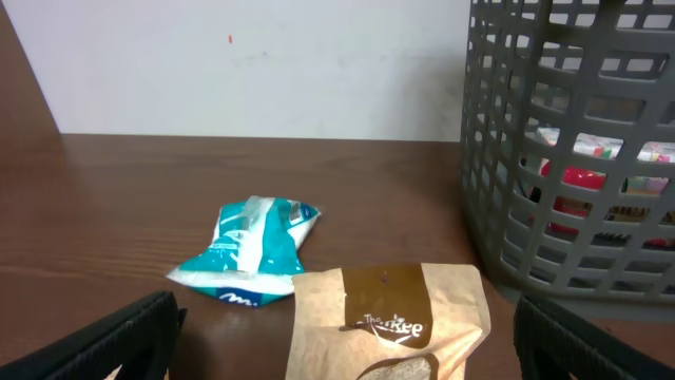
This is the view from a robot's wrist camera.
Please report the left/right offset of the basket near (x=571, y=158) from the gripper. In inches, please. -> 5.5 in right
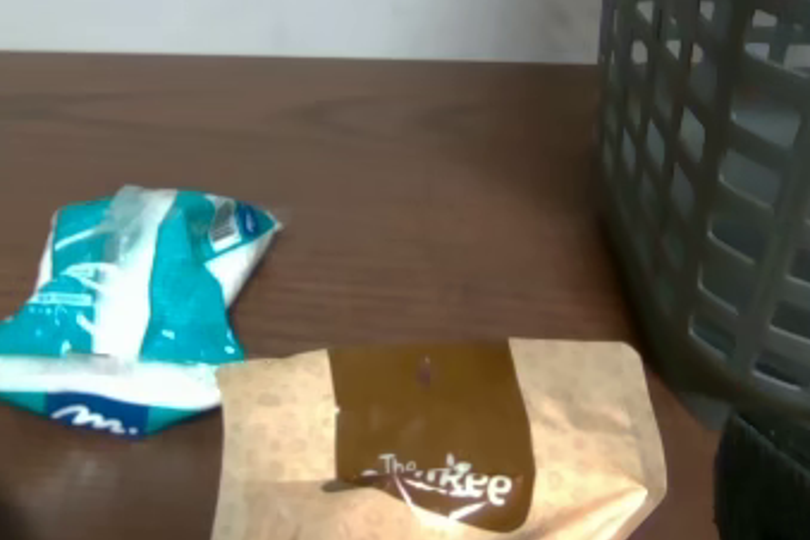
Please report the left/right offset of the brown paper bag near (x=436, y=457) from the gripper. In inches, please. -> 1.6 in right
